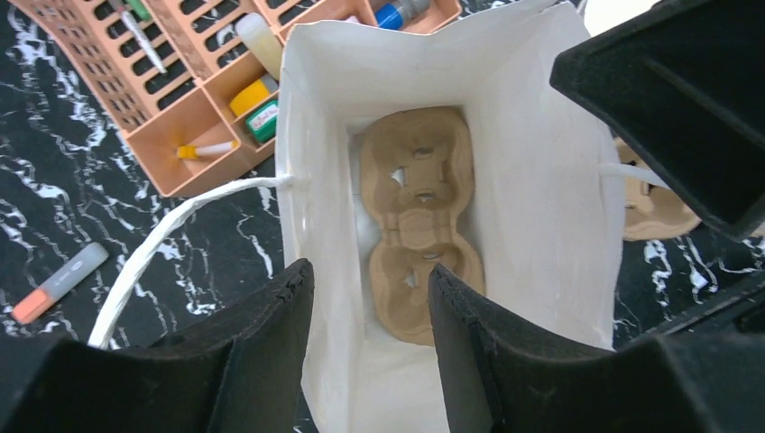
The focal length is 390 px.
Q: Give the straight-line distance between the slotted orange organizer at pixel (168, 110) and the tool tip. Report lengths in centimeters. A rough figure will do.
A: approx. 28 cm
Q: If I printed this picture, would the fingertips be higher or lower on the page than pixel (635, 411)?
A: higher
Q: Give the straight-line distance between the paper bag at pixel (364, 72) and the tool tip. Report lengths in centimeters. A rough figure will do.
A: approx. 11 cm
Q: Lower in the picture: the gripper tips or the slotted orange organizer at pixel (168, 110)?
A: the gripper tips
